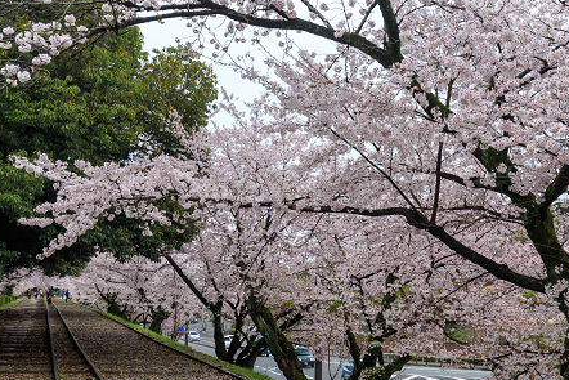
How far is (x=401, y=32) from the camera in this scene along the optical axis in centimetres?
666

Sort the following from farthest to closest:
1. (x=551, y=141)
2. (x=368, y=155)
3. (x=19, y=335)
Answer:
(x=19, y=335) > (x=368, y=155) > (x=551, y=141)

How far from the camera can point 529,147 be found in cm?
578

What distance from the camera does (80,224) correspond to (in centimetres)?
1129

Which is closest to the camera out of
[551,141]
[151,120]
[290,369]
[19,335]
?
[551,141]

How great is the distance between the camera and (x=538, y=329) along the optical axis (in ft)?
38.1

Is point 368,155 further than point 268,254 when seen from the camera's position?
No

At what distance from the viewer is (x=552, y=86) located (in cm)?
610

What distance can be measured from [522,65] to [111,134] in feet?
39.2

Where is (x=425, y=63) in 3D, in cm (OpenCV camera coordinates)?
(153, -137, 631)

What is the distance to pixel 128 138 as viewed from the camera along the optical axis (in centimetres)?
1607

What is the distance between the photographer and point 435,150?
6972mm

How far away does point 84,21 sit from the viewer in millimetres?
14903

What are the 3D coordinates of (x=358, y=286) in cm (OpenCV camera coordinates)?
(168, 221, 1307)

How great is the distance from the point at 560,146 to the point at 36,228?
1329cm

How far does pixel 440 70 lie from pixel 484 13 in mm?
1049

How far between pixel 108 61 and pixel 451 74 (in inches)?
449

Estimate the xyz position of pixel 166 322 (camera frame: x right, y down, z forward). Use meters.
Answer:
(-9.37, 10.54, 45.08)

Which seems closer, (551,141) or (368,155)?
(551,141)

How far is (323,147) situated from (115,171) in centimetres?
458

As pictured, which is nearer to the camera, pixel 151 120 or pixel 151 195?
pixel 151 195

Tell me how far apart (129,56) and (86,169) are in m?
6.51

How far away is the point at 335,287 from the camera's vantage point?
1326 cm
